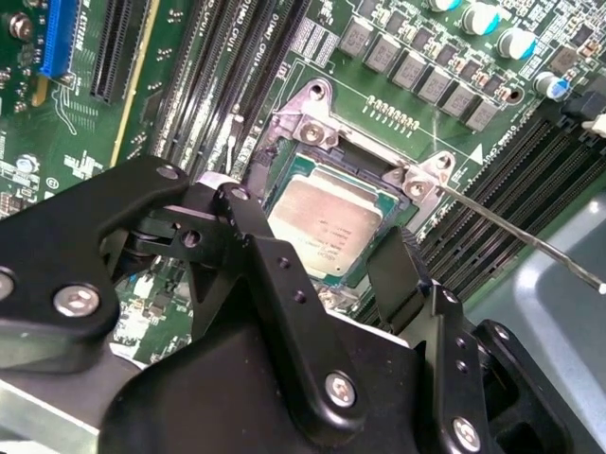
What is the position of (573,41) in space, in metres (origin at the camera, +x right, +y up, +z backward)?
(0.088, 0.060, -0.121)

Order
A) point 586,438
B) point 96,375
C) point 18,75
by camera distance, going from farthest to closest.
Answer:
point 18,75, point 586,438, point 96,375

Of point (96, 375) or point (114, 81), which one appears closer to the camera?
point (96, 375)

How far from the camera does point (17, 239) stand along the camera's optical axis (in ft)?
0.21

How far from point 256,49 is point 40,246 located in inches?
3.66

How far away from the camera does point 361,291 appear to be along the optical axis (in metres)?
0.18

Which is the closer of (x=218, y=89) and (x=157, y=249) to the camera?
(x=157, y=249)

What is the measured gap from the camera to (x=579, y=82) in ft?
0.41

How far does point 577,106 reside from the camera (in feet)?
0.39

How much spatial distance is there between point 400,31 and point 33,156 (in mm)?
151

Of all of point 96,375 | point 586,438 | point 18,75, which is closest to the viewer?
point 96,375

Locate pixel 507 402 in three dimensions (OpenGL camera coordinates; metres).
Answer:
(0.056, -0.048, -0.100)

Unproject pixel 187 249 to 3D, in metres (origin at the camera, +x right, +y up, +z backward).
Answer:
(-0.033, -0.007, -0.109)

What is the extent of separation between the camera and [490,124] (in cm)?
13.7

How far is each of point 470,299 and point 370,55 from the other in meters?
0.12

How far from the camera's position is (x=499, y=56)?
12.5 centimetres

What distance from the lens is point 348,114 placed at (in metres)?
0.14

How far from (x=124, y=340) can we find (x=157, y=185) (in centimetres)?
15.5

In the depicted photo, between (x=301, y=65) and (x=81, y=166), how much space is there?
10.1 centimetres

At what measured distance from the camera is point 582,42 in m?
0.12

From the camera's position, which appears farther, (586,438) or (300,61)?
(300,61)

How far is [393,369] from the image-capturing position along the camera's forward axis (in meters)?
0.08

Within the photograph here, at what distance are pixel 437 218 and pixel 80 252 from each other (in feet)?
0.44
